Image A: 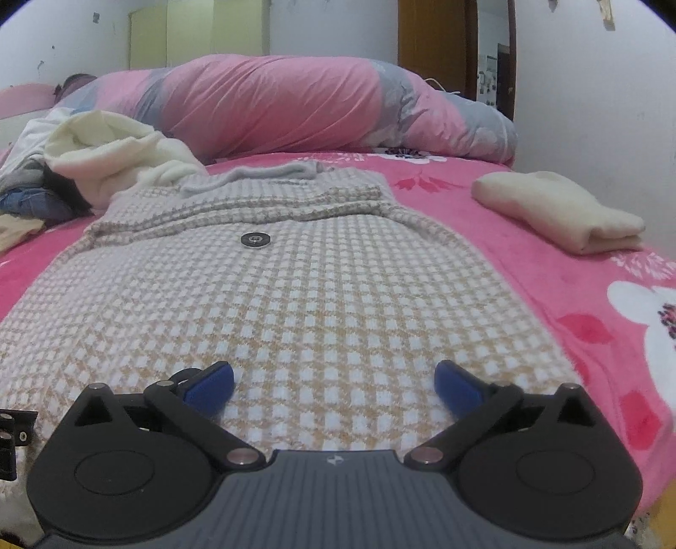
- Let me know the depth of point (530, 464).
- 4.8 cm from the camera.
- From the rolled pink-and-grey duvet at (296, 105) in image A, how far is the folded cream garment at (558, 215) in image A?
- It's about 62.1 cm.
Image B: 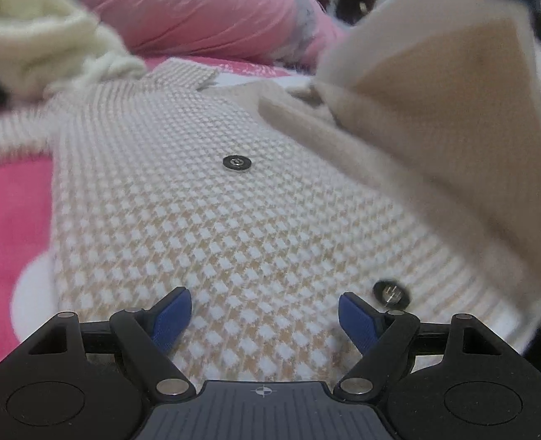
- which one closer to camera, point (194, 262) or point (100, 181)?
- Point (194, 262) is nearer.
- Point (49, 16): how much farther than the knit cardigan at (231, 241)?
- My estimate is 14.2 cm.
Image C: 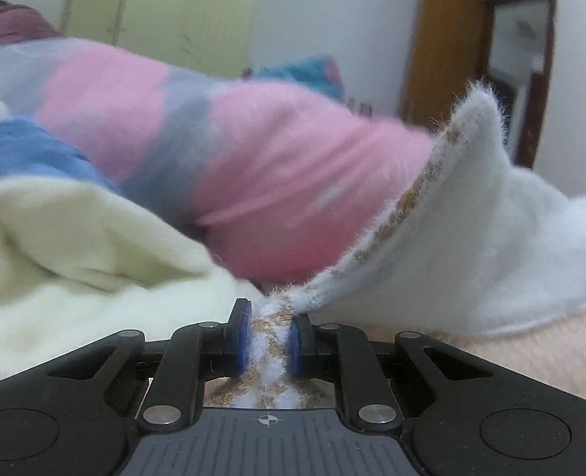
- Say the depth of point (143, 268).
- The camera is 27.0 cm from point (143, 268).
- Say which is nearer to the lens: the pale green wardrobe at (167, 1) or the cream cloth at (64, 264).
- That would be the cream cloth.
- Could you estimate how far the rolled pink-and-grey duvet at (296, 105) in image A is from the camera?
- Around 67.3 cm.
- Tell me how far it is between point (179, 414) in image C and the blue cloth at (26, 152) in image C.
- roughly 28.2 cm
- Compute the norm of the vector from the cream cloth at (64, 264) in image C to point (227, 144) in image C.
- Close to 24.2 cm.
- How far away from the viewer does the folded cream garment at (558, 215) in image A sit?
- Roughly 33.1 cm.
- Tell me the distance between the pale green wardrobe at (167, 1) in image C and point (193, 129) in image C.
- Best guess: 165.4 cm.
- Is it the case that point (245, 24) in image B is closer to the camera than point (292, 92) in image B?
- nope
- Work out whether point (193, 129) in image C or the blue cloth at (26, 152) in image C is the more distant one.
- Point (193, 129) in image C.
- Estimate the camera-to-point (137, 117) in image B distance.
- 33.9 cm from the camera.
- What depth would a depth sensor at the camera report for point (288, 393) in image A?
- It's about 13.9 cm away.
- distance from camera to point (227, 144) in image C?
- It's roughly 41.1 cm from the lens.
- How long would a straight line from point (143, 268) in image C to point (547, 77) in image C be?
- ~230.1 cm
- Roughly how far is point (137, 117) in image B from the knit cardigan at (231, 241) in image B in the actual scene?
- approx 24.2 cm
